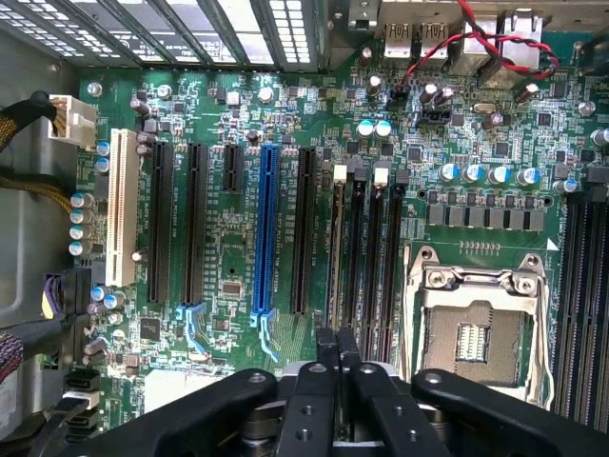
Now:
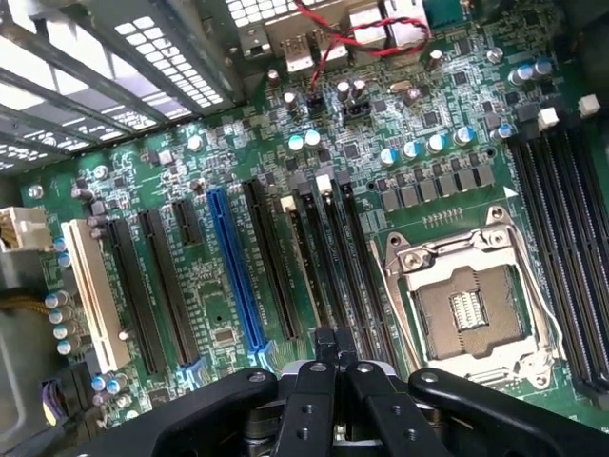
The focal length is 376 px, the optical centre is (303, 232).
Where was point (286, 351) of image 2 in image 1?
[286, 324]
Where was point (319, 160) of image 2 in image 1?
[380, 152]
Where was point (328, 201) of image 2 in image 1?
[378, 195]
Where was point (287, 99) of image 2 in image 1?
[373, 82]
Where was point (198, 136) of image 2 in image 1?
[271, 89]
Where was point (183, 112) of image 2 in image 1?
[265, 60]
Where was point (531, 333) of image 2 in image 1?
[524, 384]
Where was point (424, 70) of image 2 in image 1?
[513, 100]
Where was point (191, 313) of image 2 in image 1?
[207, 257]
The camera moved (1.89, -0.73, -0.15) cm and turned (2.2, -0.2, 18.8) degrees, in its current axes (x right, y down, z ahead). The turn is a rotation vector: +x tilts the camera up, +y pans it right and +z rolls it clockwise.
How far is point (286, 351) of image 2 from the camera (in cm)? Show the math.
Match in image 1: (286, 324)
Lens distortion: small
With the camera's turn undone = (286, 324) rotated by (-2.2, 0.2, -18.8) degrees = (320, 340)
Shift in x = 320 - 286 = 34 px
Pixels from centre = 320 - 303 = 17 px
Depth = (focal length * move right - pixels from centre * move ahead) / shift = (376 * 1.89 - 17 * (-0.15)) / 34 = (710.64 - (-2.55)) / 34 = 713.19 / 34 = 21.0 cm
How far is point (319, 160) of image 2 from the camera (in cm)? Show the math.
Match in image 1: (380, 152)
Lens distortion: small
With the camera's turn undone = (380, 152) rotated by (-2.2, 0.2, -18.8) degrees = (353, 146)
Shift in x = 353 - 319 = 34 px
Pixels from centre = 353 - 303 = 50 px
Depth = (focal length * move right - pixels from centre * move ahead) / shift = (376 * 1.89 - 50 * (-0.15)) / 34 = (710.64 - (-7.5)) / 34 = 718.14 / 34 = 21.1 cm
